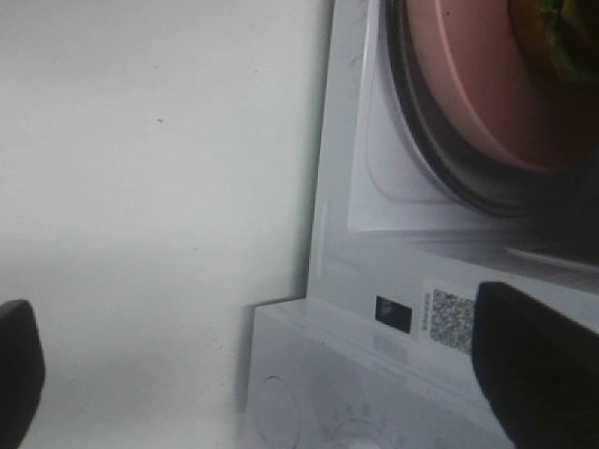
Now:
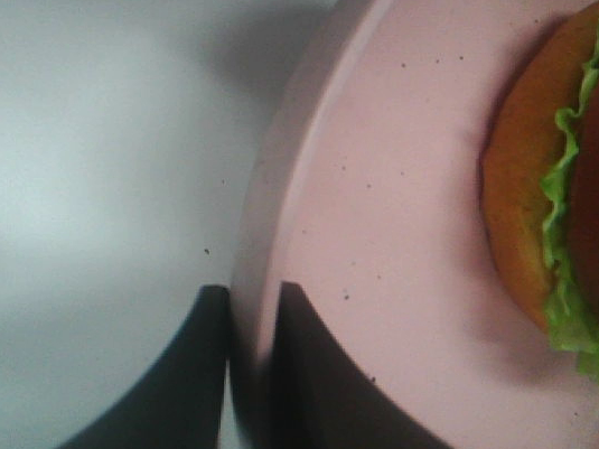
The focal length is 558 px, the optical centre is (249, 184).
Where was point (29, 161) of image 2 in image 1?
[13, 77]
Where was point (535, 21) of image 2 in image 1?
out of view
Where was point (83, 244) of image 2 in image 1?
[64, 129]
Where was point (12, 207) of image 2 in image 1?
[9, 108]
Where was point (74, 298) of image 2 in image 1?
[67, 166]
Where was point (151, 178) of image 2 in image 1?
[103, 78]
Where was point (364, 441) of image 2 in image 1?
on the gripper
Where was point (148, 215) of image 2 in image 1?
[107, 105]
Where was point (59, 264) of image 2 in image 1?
[51, 143]
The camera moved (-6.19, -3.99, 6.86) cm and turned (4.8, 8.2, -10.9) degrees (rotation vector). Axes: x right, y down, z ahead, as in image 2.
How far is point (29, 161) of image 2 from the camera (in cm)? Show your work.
In image 1: (13, 77)
Lens distortion: small
Corrected for the turn = (13, 77) rotated by (-4.8, -8.2, 10.9) degrees = (-60, 66)
Parallax in y = 66 - 161 = -95 px
Pixels from centre = 66 - 184 = -118 px
Depth = (focal length * move down - pixels from centre * move ahead) / parallax = (558 * (-3.99) - (-118) * 6.86) / (-95) = (-2226.42 - (-809.48)) / (-95) = -1416.94 / (-95) = 14.9 cm
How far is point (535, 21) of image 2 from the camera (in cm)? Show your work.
In image 1: out of view, so can't triangulate
Depth by eye ≈ 15.6 cm
